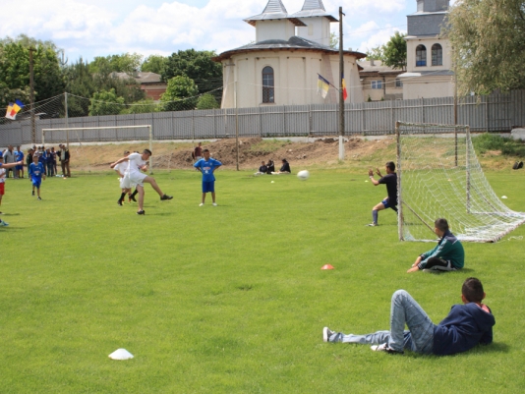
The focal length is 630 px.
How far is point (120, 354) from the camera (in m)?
6.652
